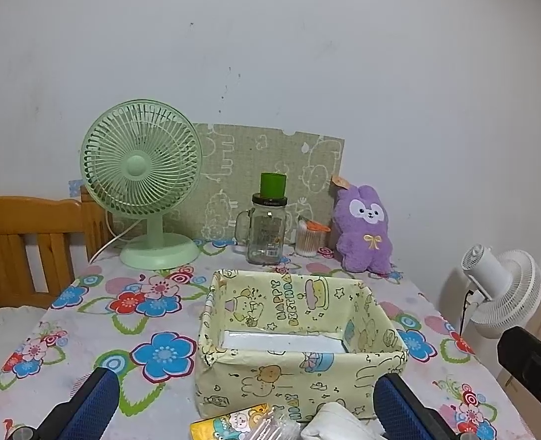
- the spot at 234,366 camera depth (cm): 22.6
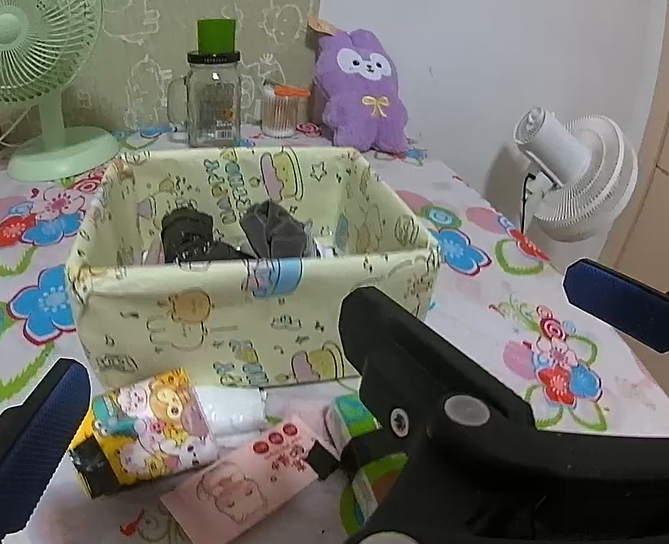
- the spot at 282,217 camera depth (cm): 26.5
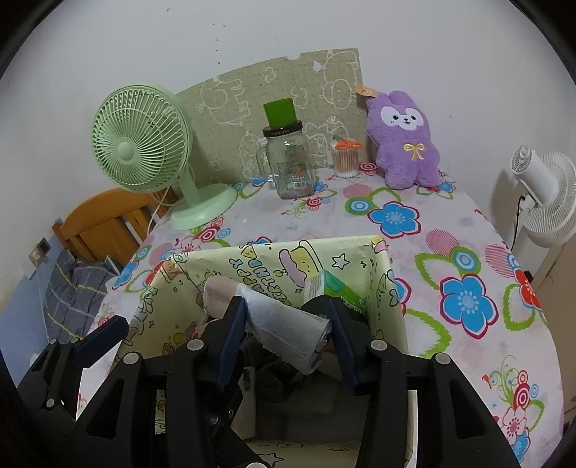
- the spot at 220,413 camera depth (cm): 6.7
